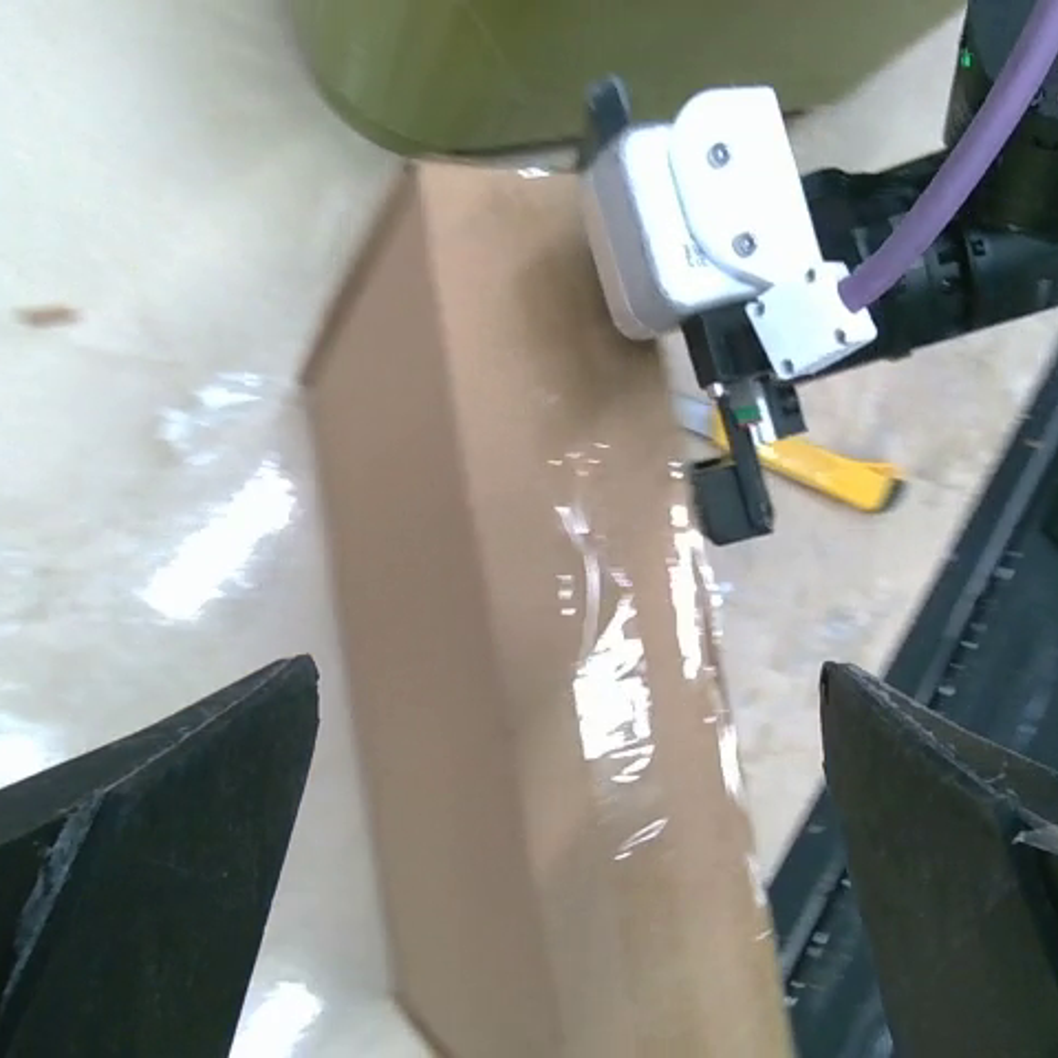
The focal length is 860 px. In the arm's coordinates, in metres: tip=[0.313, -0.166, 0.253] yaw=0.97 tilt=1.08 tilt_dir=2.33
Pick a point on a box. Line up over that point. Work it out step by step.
Box: pixel (576, 904)
Spot straight below the gripper: (468, 687)
Offset right in the picture ~ 0.024 m
Offset up in the picture ~ -0.050 m
Picture right, in the arm's axes = (cos(yaw), sin(yaw)) = (cos(0.97), sin(0.97)) = (0.565, 0.825)
Picture up, in the arm's axes = (-sin(yaw), cos(yaw)) = (-0.825, 0.565)
Move = offset right * picture right + offset up * picture up = 0.024 * (0.565, 0.825) + (-0.050) * (-0.825, 0.565) = (0.055, -0.008) m
Target = tip + move = (0.313, -0.166) + (0.055, -0.008) = (0.368, -0.174) m
Length of the move = sqrt(0.055**2 + (-0.008)**2) = 0.056 m
Already lined up (within 0.02 m)? 0.056 >= 0.02, so no
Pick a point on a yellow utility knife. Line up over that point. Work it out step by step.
Yellow utility knife: pixel (869, 486)
Spot straight below the gripper: (468, 687)
Offset right in the picture ~ 0.266 m
Offset up in the picture ~ 0.119 m
Picture right, in the arm's axes = (cos(yaw), sin(yaw)) = (cos(0.97), sin(0.97)) = (0.565, 0.825)
Picture up, in the arm's axes = (-sin(yaw), cos(yaw)) = (-0.825, 0.565)
Move = offset right * picture right + offset up * picture up = 0.266 * (0.565, 0.825) + 0.119 * (-0.825, 0.565) = (0.052, 0.287) m
Target = tip + move = (0.313, -0.166) + (0.052, 0.287) = (0.365, 0.121) m
Length of the move = sqrt(0.052**2 + 0.287**2) = 0.292 m
Already lined up (within 0.02 m)? 0.292 >= 0.02, so no
